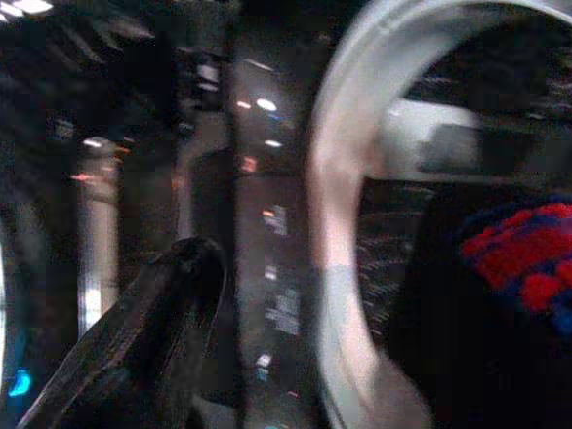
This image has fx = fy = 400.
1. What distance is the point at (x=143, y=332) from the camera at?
roughly 64mm
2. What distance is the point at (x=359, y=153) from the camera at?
roughly 452mm
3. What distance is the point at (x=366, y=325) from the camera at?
roughly 478mm
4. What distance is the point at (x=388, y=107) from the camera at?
roughly 442mm
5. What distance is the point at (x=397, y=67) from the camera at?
roughly 379mm
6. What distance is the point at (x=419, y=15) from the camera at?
roughly 305mm
